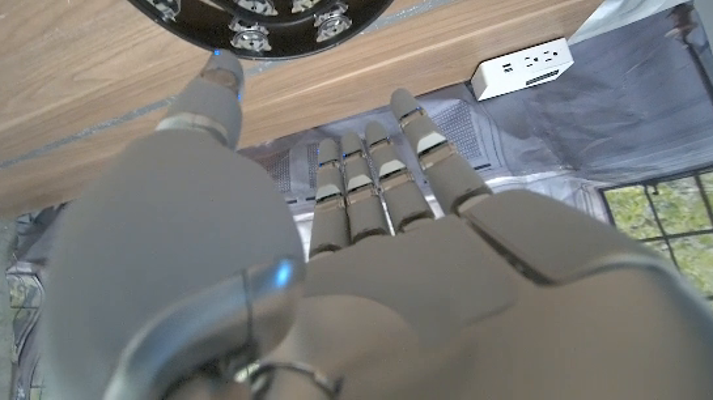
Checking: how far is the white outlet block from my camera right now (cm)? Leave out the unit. 50.8
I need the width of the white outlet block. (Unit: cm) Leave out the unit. 6.5
